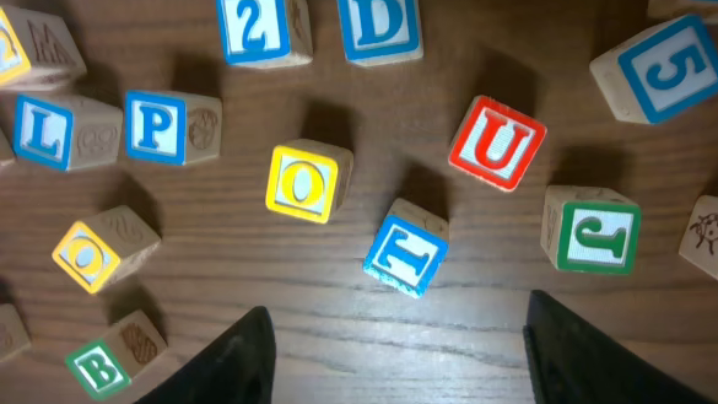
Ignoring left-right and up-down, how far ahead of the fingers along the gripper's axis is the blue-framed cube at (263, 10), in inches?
4.0
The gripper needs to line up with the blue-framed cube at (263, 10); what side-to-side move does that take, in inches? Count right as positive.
-2.0
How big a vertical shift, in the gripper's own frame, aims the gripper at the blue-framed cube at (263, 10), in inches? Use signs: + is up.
+2.8
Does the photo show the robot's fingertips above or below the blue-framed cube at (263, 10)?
below
